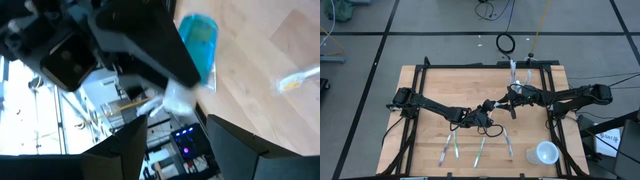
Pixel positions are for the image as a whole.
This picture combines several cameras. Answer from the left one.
| forward reach from the gripper tips to the tube at (200, 42) | 0.033 m |
| the tube at (200, 42) horizontal side vs hand | right |
